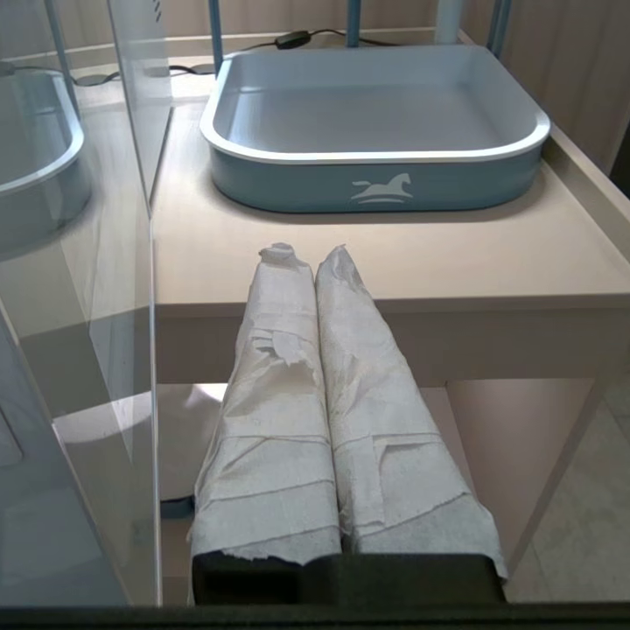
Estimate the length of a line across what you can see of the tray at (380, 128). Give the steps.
Actual size ≈ 33.4 cm
Endpoints: (202, 132), (549, 125)
Size in pixels = √((549 − 202)² + (132 − 125)²) = 347 px
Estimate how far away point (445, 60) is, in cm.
77.2
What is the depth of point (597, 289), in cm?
44.5
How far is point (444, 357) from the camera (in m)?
0.489
